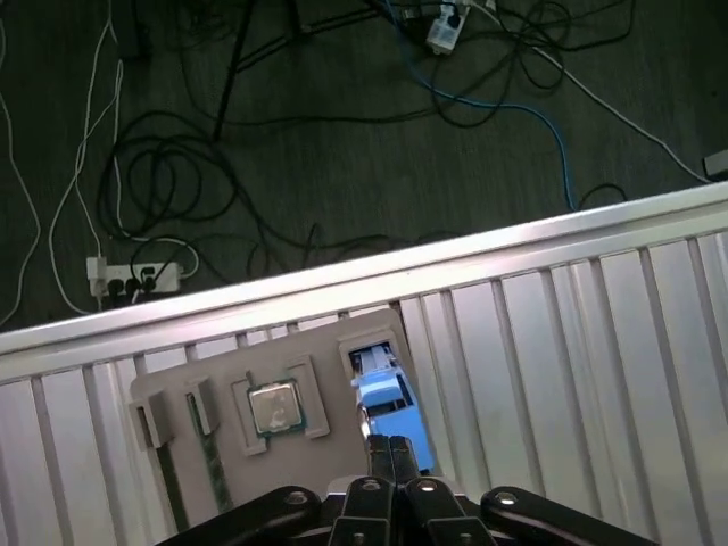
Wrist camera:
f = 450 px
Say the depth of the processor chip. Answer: Its depth is about 322 mm.
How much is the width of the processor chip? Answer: I'd put it at 34 mm.
